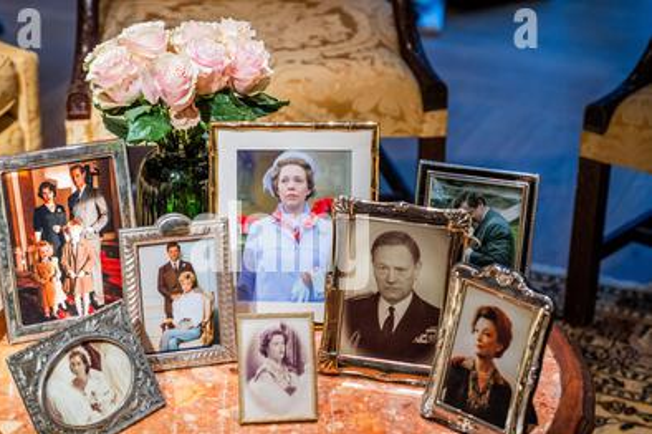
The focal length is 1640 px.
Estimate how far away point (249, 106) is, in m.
2.36
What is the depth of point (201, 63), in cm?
226.2
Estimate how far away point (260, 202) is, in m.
2.38
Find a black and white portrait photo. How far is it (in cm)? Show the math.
Pixel: (396, 292)
Opposite edges: (384, 360), (406, 222)
Size in the image = √((406 − 384)² + (360 − 222)²) = 140 px
Physical size ≈ 19.2 cm
Depth = focal length × physical size / size in the image = 1640 × 19.2 / 140 = 224.9 cm
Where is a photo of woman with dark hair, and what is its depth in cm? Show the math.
Pixel: (482, 370)
Opposite edges: (475, 416), (492, 305)
Size in the image = √((492 − 475)² + (416 − 305)²) = 112 px
Physical size ≈ 14.7 cm
Depth = focal length × physical size / size in the image = 1640 × 14.7 / 112 = 215.2 cm
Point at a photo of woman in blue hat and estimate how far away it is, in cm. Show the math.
Pixel: (287, 237)
Opposite edges: (278, 300), (298, 151)
Size in the image = √((298 − 278)² + (300 − 151)²) = 150 px
Physical size ≈ 21.7 cm
Depth = focal length × physical size / size in the image = 1640 × 21.7 / 150 = 237.3 cm
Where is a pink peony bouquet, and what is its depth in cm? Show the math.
Pixel: (179, 78)
Opposite edges: (91, 86), (270, 68)
Size in the image = √((270 − 91)² + (86 − 68)²) = 180 px
Physical size ≈ 25.0 cm
Depth = focal length × physical size / size in the image = 1640 × 25.0 / 180 = 227.8 cm
